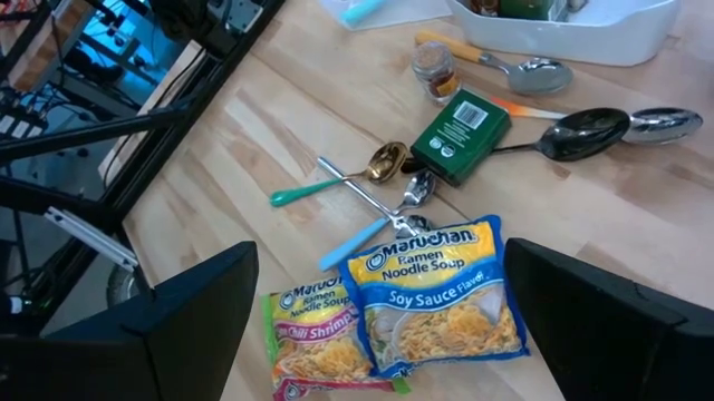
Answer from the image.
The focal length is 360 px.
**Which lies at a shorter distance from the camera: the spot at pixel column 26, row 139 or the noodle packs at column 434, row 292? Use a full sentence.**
Of the spot at pixel column 26, row 139 and the noodle packs at column 434, row 292, the one in front from the camera's view is the noodle packs at column 434, row 292.

